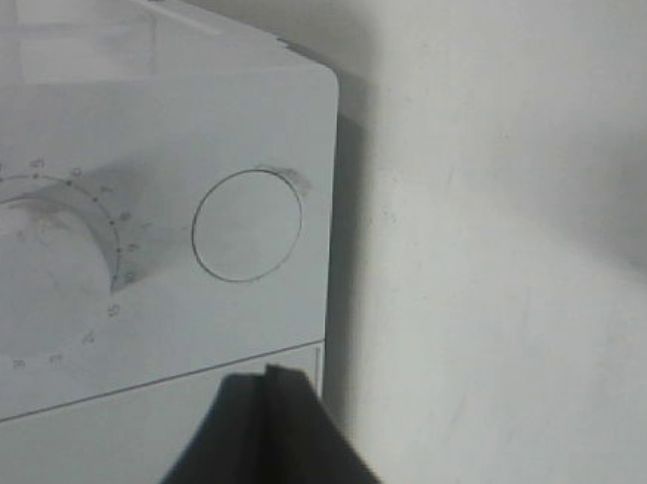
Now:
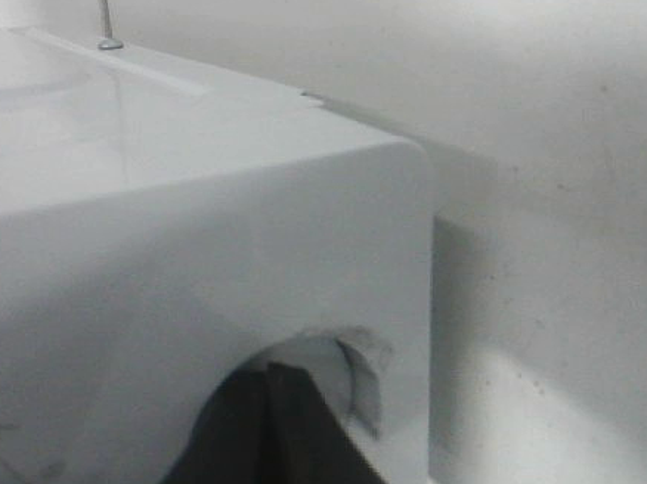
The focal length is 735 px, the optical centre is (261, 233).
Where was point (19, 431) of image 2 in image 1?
[112, 192]
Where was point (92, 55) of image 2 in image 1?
[141, 2]
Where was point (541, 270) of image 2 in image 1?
[397, 148]
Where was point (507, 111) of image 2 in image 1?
[386, 56]
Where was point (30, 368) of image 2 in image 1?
[120, 160]
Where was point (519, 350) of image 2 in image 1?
[385, 197]
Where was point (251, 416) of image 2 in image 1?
on the gripper
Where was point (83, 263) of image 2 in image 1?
[149, 110]
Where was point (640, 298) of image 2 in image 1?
[435, 158]
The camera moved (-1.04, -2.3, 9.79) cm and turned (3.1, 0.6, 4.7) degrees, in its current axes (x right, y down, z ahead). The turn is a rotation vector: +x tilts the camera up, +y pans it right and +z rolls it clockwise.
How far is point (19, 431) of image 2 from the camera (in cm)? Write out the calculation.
In image 1: (112, 192)
Lens distortion: small
Corrected for the turn = (112, 192) rotated by (-3.1, -0.6, -4.7) degrees = (103, 244)
Shift in y = 244 - 431 = -187 px
Pixels from centre = 244 - 233 = 11 px
Depth = (focal length * move down - pixels from centre * move ahead) / shift = (735 * (-2.3) - 11 * 9.79) / (-187) = (-1690.5 - 107.69) / (-187) = -1798.19 / (-187) = 9.6 cm
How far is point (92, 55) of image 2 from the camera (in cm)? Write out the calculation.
In image 1: (141, 2)
Lens distortion: small
Corrected for the turn = (141, 2) rotated by (-3.1, -0.6, -4.7) degrees = (118, 55)
Shift in x = 118 - 92 = 26 px
Pixels from centre = 118 - 261 = -143 px
Depth = (focal length * move right - pixels from centre * move ahead) / shift = (735 * (-1.04) - (-143) * 9.79) / 26 = (-764.4 - (-1399.97)) / 26 = 635.57 / 26 = 24.4 cm
